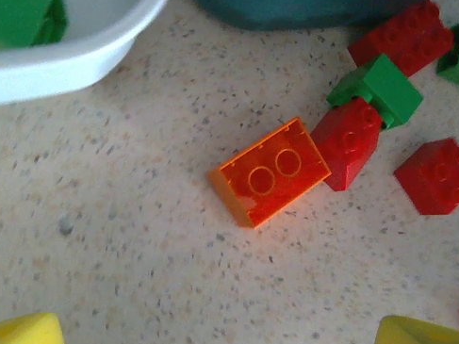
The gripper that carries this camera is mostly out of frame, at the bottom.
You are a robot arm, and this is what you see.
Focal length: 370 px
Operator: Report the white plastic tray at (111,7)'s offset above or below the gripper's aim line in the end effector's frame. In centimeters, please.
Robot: 7.5 up
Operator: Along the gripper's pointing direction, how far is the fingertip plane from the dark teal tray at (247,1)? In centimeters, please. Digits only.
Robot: 10.4
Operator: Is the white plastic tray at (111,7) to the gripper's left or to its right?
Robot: left
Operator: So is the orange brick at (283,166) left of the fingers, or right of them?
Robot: right
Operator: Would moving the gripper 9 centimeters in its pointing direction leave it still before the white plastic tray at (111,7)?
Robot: Yes
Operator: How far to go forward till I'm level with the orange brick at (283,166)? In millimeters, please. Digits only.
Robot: 92
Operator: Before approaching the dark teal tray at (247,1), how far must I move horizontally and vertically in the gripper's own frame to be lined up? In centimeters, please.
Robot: 1.1 to the right and 7.7 up
